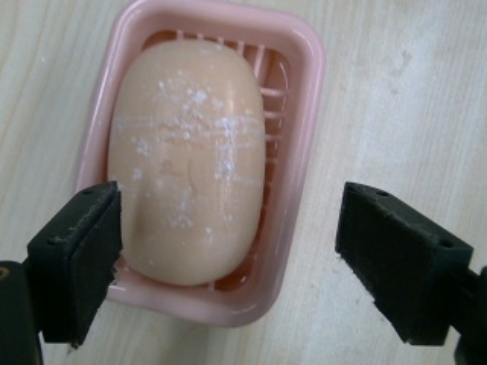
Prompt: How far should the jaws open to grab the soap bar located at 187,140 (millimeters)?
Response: around 56 mm

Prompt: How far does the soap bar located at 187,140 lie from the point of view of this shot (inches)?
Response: around 4.4 in

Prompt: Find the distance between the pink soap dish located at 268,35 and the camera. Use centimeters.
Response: around 13.0 cm

